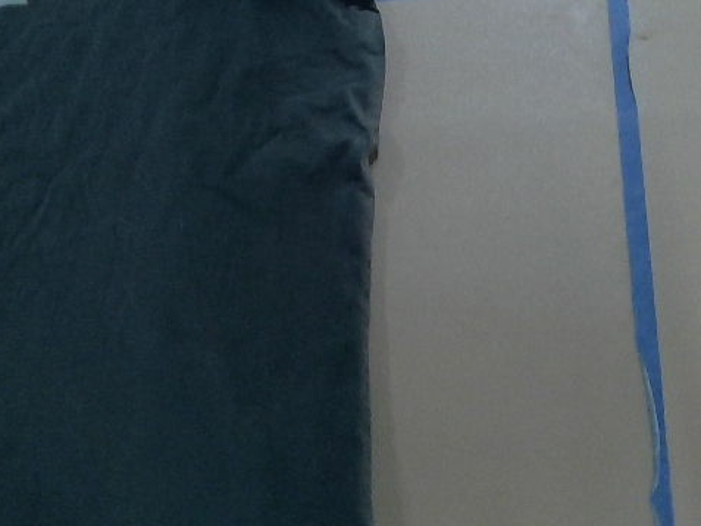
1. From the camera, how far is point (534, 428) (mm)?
About 301 millimetres
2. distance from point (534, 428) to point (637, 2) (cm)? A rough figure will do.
About 22 centimetres
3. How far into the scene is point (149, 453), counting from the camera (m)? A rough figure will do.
About 0.32 metres
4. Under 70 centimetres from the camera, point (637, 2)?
Yes
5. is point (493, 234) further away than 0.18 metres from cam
Yes
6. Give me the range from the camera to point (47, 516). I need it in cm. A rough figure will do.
About 33 centimetres
